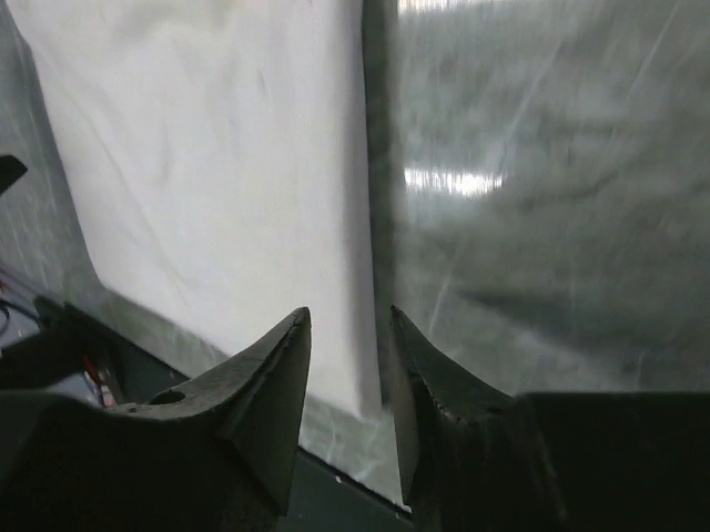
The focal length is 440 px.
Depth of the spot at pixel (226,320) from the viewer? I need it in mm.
Close to 239 mm.
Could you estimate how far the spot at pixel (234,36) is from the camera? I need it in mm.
Around 165 mm.
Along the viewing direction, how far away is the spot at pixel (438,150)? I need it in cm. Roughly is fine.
14 cm.
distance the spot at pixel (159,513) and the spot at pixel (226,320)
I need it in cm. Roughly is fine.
The distance is about 19 cm.
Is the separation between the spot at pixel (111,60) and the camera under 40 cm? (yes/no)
yes
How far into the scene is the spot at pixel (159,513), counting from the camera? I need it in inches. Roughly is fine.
2 in, roughly.
